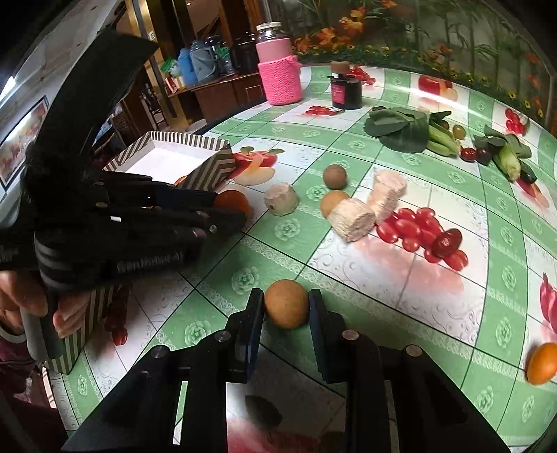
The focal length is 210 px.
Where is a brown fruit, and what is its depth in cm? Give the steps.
Position in the image: (331, 199)
Opposite edges: (320, 210), (342, 191)
Span in pixels = √((342 - 320)² + (210 - 191)²) = 29 px
Real span ≈ 2.2 cm
Distance from the camera = focal length × real span / span in pixels = 210 × 2.2 / 29 = 15.9 cm
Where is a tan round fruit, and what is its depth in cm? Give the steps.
Position in the image: (287, 305)
Opposite edges: (284, 279), (288, 328)
Span in pixels = √((288 - 284)² + (328 - 279)²) = 49 px
Real span ≈ 2.7 cm
Distance from the camera = focal length × real span / span in pixels = 210 × 2.7 / 49 = 11.6 cm
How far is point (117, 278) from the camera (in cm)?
6.5
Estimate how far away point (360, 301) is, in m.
0.123
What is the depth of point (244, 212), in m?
0.172
